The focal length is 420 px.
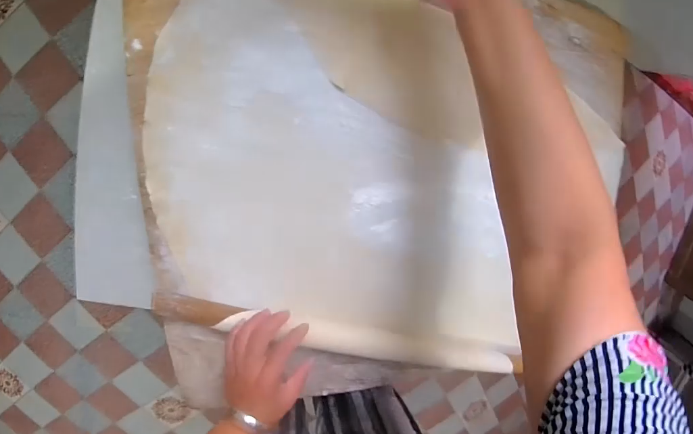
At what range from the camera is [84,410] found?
108.9 centimetres

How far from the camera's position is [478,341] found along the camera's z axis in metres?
0.604

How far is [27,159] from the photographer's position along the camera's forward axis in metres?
0.829

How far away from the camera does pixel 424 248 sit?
1.810 feet

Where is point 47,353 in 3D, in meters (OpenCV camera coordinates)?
(-0.922, 0.424, 0.998)

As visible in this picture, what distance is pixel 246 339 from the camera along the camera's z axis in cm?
44.2

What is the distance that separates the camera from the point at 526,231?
0.299 m

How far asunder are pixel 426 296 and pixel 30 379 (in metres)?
1.290

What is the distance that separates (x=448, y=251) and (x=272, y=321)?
0.259 metres

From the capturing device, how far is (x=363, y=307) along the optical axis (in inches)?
21.81

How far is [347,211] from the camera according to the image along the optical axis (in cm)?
51.0

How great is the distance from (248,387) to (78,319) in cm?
86.3

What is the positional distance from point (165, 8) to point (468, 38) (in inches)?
12.07

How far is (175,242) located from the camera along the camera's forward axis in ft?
1.510

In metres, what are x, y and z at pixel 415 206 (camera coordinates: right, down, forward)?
(0.089, -0.014, 0.530)

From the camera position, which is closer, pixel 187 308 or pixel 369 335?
pixel 187 308

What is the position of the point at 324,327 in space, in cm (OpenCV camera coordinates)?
(-2.8, 14.9, 55.2)

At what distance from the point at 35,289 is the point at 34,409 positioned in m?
0.541

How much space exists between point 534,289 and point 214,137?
354 millimetres
